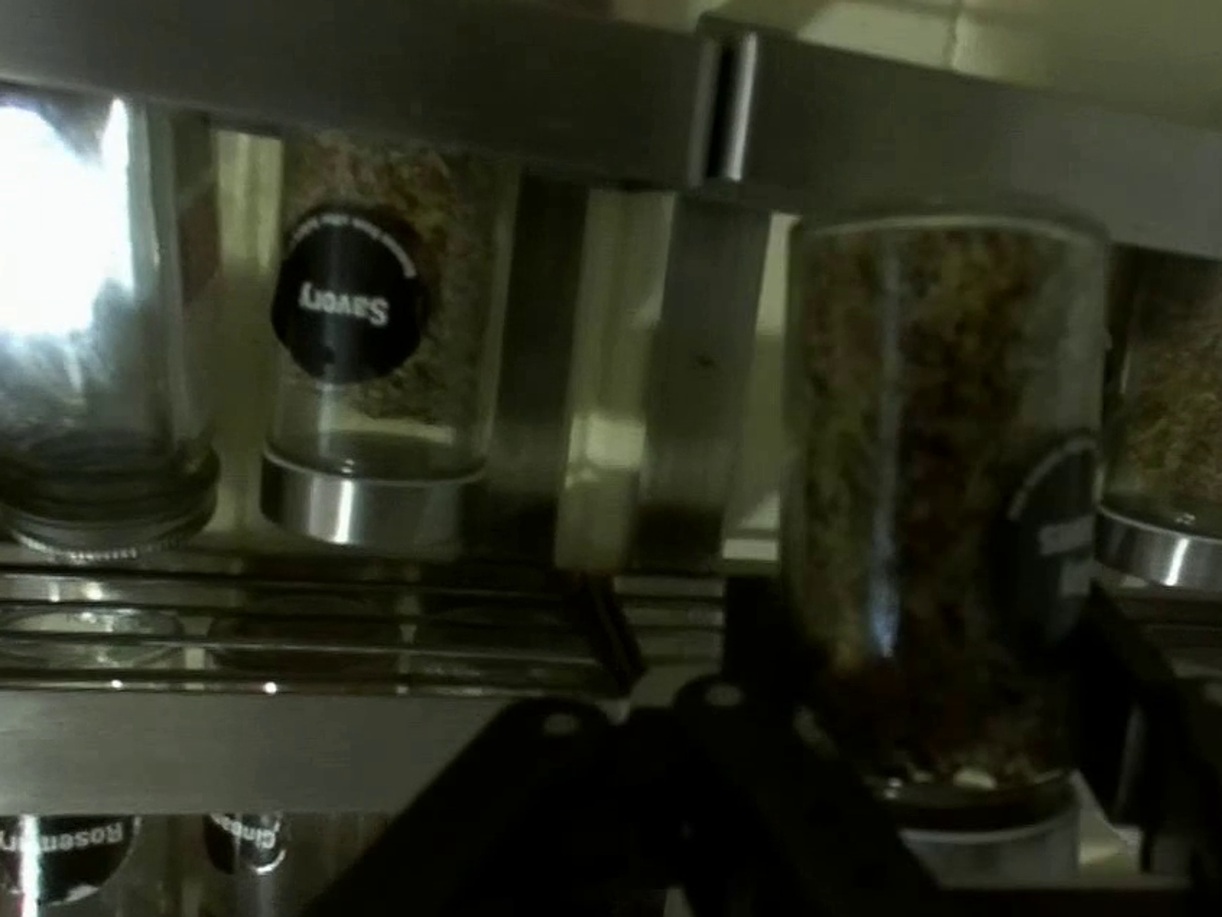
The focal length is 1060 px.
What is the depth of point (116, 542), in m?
0.226
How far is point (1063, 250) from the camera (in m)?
0.135
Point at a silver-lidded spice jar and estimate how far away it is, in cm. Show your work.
Location: (945, 298)
Edge pixels: (931, 832), (950, 208)
Apparent size = √((950 − 931)² + (832 − 208)²) = 624 px
Actual size ≈ 8.1 cm
Distance from the camera = focal length × actual size / apparent size = 1060 × 8.1 / 624 = 13.8 cm
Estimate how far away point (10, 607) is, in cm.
23.5
